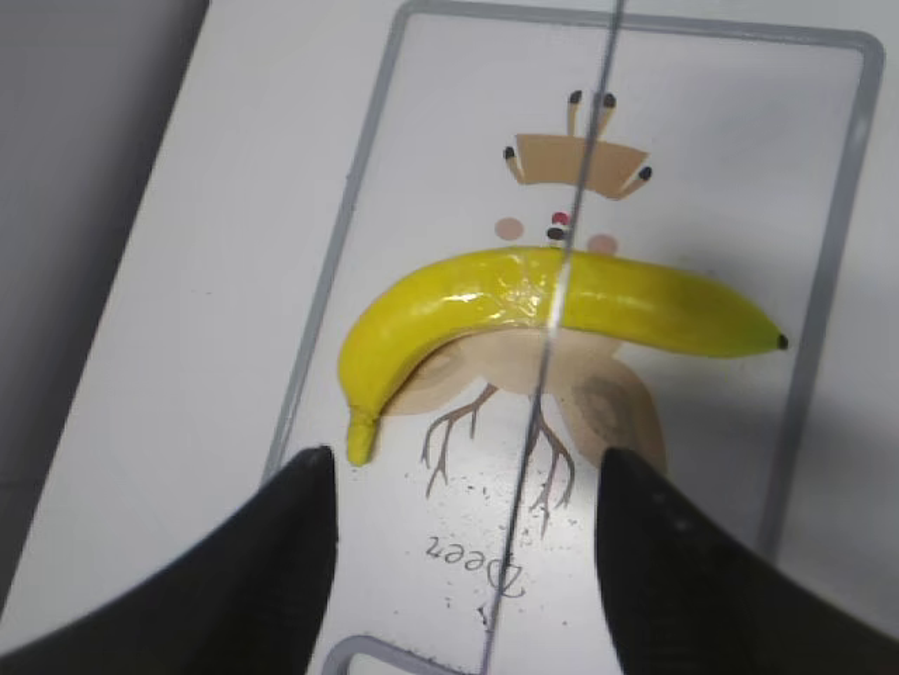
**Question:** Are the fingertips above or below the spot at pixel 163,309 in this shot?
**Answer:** below

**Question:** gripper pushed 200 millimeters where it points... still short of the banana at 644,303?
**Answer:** no

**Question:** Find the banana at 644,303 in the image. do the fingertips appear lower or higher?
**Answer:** lower

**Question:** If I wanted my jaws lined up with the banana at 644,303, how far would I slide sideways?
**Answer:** right: 70 millimeters

